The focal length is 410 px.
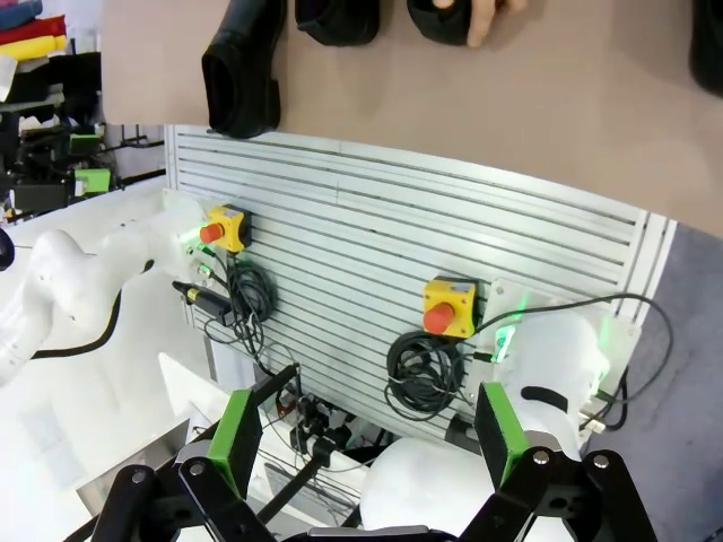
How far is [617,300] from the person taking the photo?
0.51m

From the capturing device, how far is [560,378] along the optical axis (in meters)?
0.44

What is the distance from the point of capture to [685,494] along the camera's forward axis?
3.956ft

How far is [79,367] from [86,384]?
0.11 m

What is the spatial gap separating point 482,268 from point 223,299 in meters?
0.64

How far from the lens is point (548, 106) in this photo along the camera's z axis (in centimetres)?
35.9

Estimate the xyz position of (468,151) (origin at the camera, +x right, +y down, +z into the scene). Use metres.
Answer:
(0.117, -0.140, 0.424)

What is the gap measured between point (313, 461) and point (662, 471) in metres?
1.48

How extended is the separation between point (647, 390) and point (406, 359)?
1.10m

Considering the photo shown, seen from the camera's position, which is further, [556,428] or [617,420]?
[617,420]

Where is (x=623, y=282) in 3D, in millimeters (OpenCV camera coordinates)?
(368, 3, 497)

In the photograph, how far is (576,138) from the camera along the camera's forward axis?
0.36 meters

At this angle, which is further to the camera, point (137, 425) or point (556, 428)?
point (137, 425)

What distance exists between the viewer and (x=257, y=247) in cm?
86.4

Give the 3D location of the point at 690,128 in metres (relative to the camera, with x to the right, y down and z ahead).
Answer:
(0.319, -0.147, 0.284)

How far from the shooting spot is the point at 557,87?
0.34m

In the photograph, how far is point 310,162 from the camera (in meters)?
0.71

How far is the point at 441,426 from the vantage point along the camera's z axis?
757 mm

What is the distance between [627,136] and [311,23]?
0.33 m

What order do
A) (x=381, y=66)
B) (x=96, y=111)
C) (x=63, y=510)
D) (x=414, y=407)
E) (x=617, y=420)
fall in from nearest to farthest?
(x=381, y=66), (x=414, y=407), (x=617, y=420), (x=63, y=510), (x=96, y=111)

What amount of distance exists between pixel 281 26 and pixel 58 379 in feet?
5.56

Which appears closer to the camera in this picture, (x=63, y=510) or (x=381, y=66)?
(x=381, y=66)

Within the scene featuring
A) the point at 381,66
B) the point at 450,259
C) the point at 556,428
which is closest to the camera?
the point at 556,428
